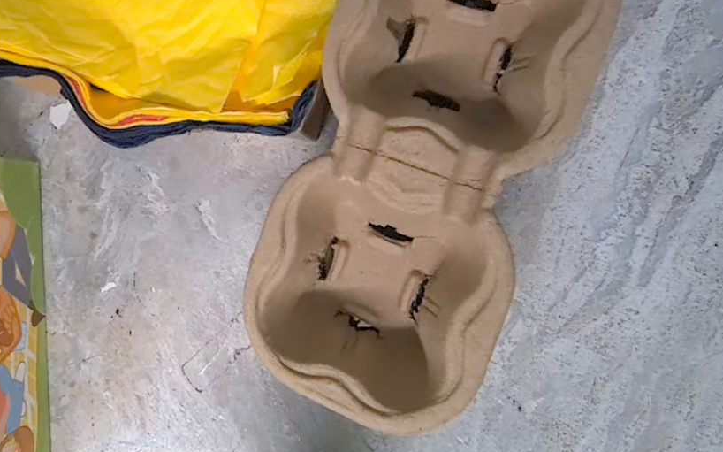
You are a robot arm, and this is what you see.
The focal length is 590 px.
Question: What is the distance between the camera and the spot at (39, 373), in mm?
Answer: Close to 351 millimetres.

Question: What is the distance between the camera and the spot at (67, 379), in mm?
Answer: Close to 360 millimetres.

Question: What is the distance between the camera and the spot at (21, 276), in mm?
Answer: Close to 335 millimetres.

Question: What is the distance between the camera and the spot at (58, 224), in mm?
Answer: Close to 356 millimetres.

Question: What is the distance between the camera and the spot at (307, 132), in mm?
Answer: Close to 334 millimetres.

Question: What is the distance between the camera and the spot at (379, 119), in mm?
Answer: Close to 272 millimetres.

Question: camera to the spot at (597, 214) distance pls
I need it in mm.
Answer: The spot at (597, 214) sits about 344 millimetres away.

